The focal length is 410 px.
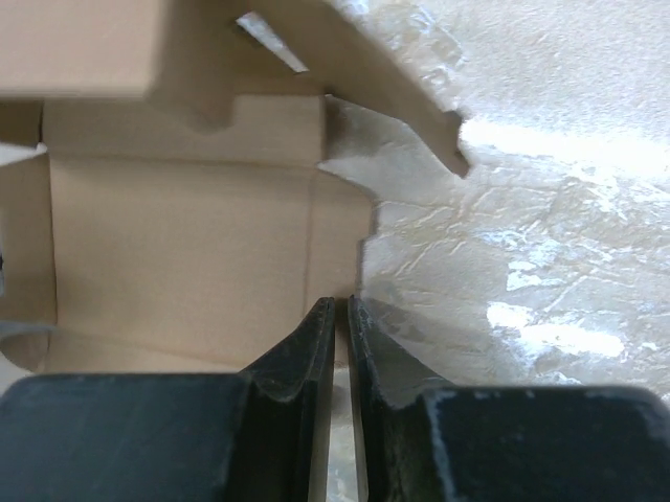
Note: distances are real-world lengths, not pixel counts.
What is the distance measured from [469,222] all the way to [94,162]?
0.153m

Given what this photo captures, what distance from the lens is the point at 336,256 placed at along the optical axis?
152 mm

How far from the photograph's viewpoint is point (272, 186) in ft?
0.505

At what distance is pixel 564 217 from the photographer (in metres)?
0.132

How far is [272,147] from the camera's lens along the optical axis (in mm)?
152

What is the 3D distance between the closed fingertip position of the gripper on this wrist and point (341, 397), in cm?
3.9

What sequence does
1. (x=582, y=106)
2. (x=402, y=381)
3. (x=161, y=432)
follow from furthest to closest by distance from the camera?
(x=582, y=106)
(x=402, y=381)
(x=161, y=432)

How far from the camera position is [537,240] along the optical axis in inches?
5.32

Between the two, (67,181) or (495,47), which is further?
(67,181)

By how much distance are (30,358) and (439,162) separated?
0.198 meters

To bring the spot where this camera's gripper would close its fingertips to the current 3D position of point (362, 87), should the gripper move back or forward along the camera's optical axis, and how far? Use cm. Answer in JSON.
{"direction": "back", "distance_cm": 1.9}

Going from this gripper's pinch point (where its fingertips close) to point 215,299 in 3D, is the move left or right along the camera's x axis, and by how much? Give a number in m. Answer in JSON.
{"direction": "left", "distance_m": 0.050}

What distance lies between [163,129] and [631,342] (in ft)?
0.607

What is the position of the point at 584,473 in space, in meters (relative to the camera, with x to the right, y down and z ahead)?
(0.017, 0.016, 0.029)

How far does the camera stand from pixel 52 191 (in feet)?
0.584

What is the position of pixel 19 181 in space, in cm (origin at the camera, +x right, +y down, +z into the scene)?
(-13.5, -3.2, 16.9)

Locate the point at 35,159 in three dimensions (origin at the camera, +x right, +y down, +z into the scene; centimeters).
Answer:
(-13.1, -4.2, 17.3)

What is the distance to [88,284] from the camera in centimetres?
18.1

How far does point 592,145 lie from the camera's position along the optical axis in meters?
0.127

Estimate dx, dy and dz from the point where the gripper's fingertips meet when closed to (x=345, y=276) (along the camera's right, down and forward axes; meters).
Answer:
(0.002, -0.011, 0.003)

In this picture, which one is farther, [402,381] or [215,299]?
[215,299]

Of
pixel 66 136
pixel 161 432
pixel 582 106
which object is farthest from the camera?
pixel 66 136

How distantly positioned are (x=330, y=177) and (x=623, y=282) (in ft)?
0.338

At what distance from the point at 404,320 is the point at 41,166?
16.6 centimetres

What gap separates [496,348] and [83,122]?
186mm

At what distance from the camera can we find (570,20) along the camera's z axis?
124mm

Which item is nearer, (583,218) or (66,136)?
(583,218)
